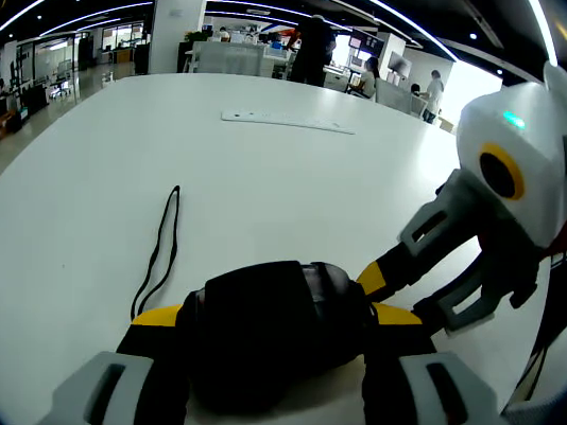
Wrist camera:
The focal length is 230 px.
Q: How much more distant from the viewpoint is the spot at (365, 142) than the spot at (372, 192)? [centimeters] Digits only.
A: 15.8
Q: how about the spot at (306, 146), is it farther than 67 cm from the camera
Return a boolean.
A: False
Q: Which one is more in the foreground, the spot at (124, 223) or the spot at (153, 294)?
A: spot at (153, 294)
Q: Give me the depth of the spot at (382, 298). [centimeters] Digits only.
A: 13.6
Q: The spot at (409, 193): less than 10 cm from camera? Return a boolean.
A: False
